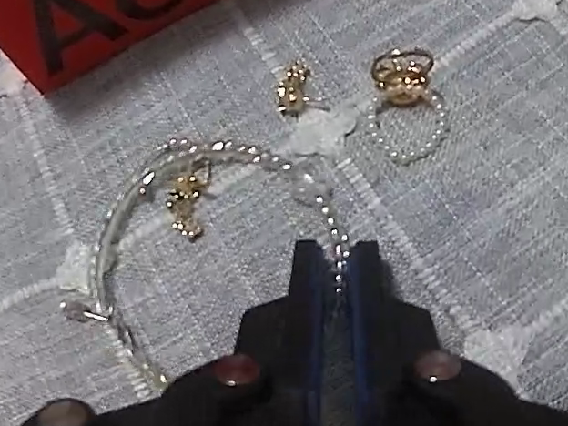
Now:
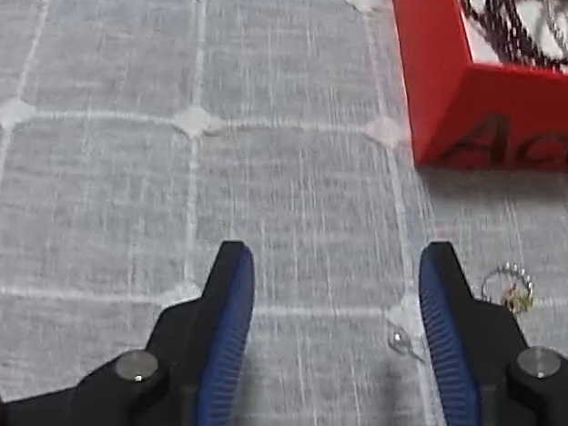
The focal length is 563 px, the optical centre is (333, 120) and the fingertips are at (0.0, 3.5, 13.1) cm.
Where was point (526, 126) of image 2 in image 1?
out of view
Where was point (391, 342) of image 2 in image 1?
[65, 313]
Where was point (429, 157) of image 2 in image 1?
[43, 81]
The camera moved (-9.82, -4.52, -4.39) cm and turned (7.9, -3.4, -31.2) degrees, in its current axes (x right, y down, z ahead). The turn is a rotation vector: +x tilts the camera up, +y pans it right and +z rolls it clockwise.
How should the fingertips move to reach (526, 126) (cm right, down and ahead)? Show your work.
Match in image 1: out of view, so can't triangulate
Estimated depth ≈ 18.6 cm
Right of the camera ≈ 6.7 cm
Down from the camera ≈ 0.2 cm
From the fingertips = (right, down, depth) - fingertips = (6.7, 0.2, 18.6) - (0.0, 3.5, 13.1) = (6.7, -3.3, 5.5) cm
Between the fingers? no
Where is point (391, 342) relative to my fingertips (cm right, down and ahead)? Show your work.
Match in image 1: (65, 313)
Lens distortion: too large to triangulate
Estimated depth ≈ 16.6 cm
Right of the camera ≈ 1.8 cm
Down from the camera ≈ 7.0 cm
From the fingertips = (right, down, depth) - fingertips = (1.8, 7.0, 16.6) - (0.0, 3.5, 13.1) = (1.8, 3.5, 3.5) cm
Between the fingers? no
